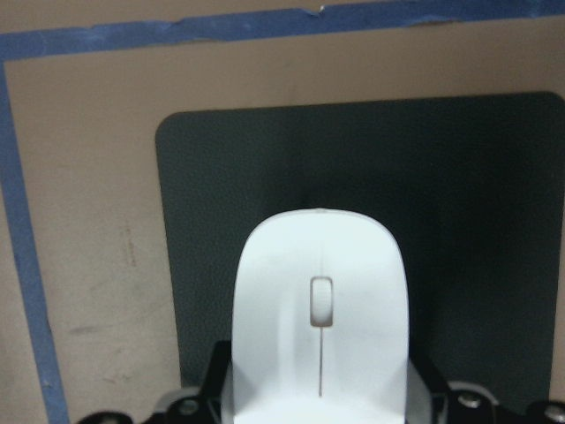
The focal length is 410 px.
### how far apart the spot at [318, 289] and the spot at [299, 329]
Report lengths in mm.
Looks like 15 mm.

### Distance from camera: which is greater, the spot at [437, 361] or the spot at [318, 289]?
The spot at [437, 361] is the more distant one.

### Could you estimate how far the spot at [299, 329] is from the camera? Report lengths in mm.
Close to 140 mm.

